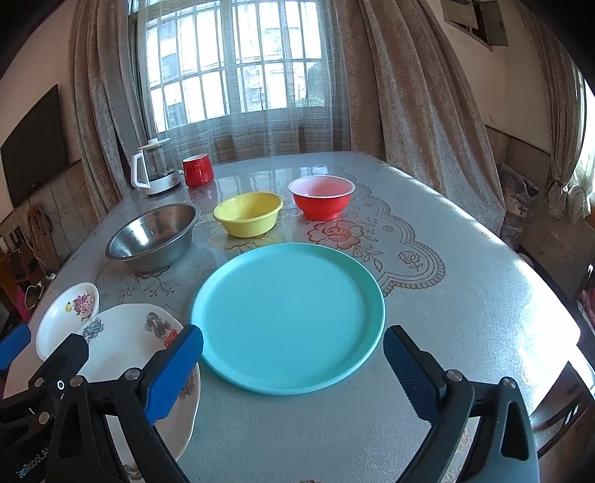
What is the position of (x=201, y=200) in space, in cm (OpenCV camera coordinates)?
(-22.7, -14.7, 52.0)

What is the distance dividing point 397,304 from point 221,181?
581mm

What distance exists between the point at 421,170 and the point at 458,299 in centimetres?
83.2

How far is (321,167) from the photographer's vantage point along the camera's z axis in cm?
66.2

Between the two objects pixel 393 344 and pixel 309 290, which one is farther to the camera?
pixel 309 290

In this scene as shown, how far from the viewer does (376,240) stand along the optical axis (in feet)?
1.089

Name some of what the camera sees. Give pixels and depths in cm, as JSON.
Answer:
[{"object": "teal plate", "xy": [288, 323], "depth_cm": 22.3}, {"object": "grey tabletop", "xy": [465, 297], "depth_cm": 22.5}]

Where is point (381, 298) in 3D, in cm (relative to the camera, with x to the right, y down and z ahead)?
(9.2, 4.0, 22.5)

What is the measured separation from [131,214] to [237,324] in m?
0.530

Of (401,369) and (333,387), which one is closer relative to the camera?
(401,369)

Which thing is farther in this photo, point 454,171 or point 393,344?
point 454,171

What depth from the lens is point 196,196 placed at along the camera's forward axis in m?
0.548

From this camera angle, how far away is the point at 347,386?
0.546 feet

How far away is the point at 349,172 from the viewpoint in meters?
0.608

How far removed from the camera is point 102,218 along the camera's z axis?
1005 mm

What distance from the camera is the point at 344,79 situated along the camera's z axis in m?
0.794

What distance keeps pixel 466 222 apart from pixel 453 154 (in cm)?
80.5

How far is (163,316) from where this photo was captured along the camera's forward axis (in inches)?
7.53
